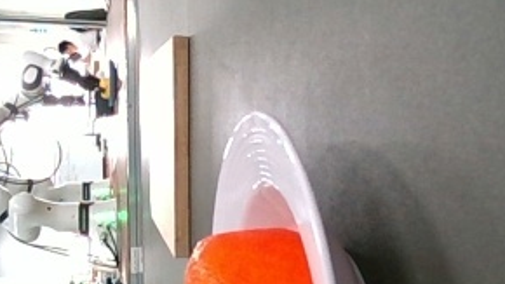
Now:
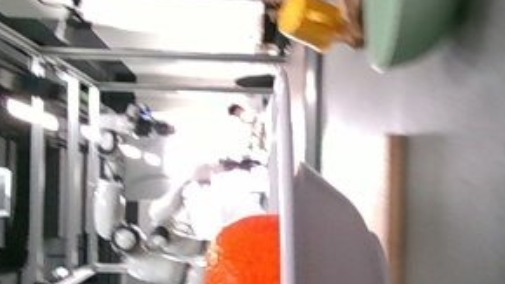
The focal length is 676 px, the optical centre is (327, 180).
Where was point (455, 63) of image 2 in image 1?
out of view
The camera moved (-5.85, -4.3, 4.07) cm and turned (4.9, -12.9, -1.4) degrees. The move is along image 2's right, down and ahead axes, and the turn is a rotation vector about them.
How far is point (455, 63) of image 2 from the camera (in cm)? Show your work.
Same point in image 1: out of view, so can't triangulate
Depth ~ 52.3 cm
